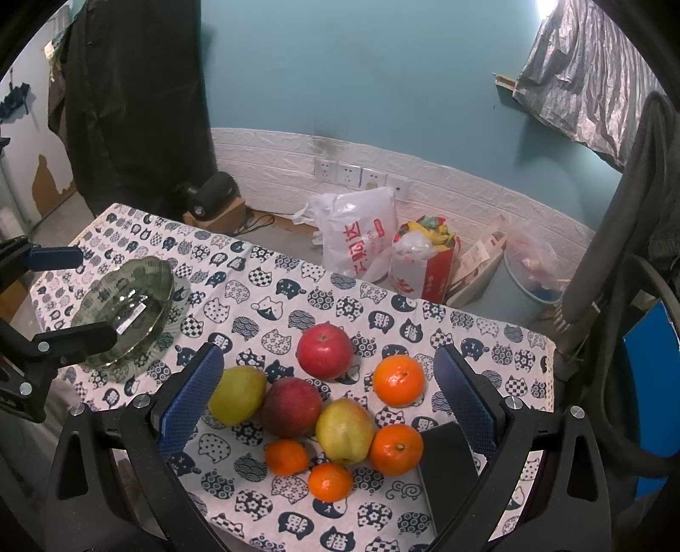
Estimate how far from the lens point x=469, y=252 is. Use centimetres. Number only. 76.1
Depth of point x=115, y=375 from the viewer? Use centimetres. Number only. 28.7
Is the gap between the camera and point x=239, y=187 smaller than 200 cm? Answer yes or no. yes
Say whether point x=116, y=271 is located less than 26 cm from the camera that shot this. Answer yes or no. no
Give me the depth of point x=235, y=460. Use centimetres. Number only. 24.1
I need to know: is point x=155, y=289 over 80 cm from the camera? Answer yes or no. no
